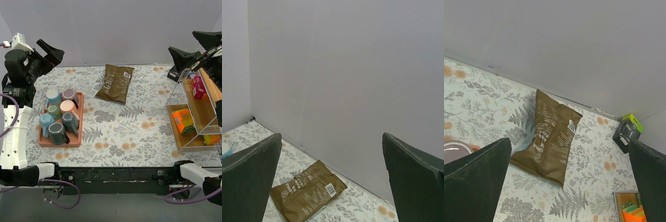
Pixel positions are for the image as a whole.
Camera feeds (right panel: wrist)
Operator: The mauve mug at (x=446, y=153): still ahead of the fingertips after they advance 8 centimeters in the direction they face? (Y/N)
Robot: Y
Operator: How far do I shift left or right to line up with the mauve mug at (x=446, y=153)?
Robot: 240 millimeters left
